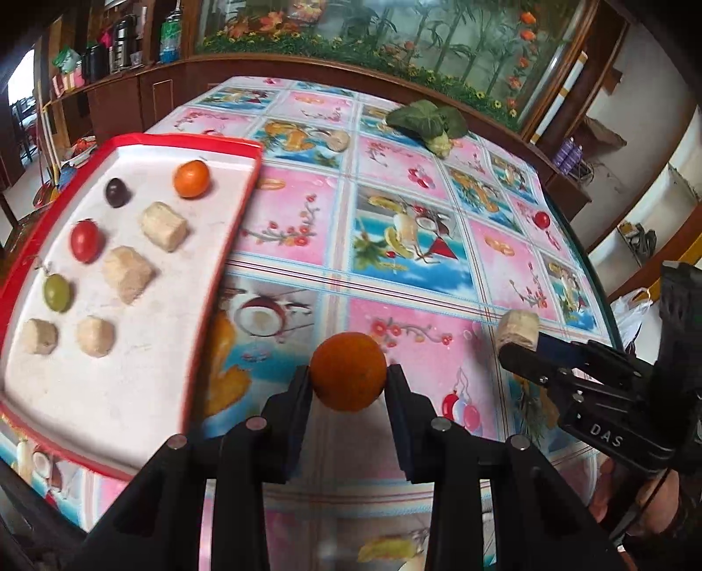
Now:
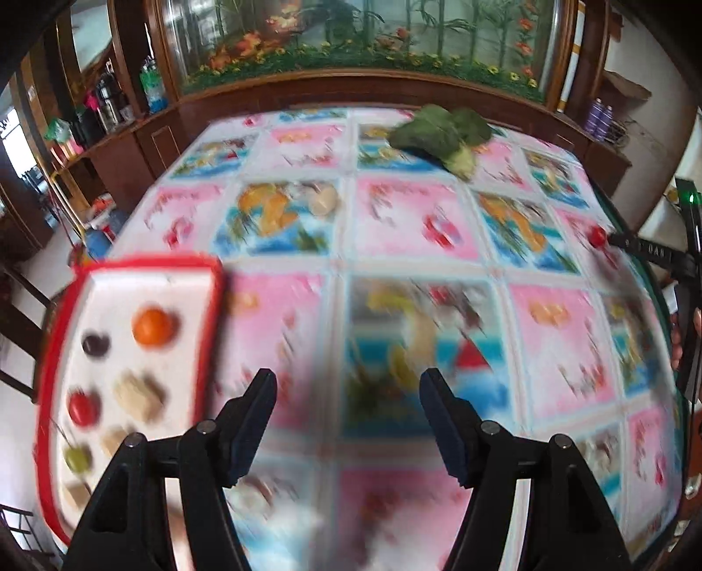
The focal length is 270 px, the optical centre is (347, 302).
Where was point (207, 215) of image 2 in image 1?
[236, 131]
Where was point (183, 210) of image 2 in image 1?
[213, 124]
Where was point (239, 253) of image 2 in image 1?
[267, 156]
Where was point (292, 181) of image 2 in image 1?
[309, 125]
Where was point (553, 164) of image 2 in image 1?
[513, 169]
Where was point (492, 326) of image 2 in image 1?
[458, 237]
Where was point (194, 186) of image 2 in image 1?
[222, 112]
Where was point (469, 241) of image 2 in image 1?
[440, 189]
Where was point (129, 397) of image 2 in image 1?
[161, 215]
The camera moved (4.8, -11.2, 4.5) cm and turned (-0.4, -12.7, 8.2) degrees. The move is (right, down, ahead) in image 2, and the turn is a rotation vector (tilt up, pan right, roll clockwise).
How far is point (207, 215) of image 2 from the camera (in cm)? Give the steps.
Same point in image 1: (236, 131)
Lens distortion: too large to triangulate
Depth by eye ≈ 26.9 cm
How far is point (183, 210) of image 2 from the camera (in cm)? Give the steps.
Same point in image 1: (213, 124)
Lens distortion: too large to triangulate
Depth by eye ≈ 27.5 cm
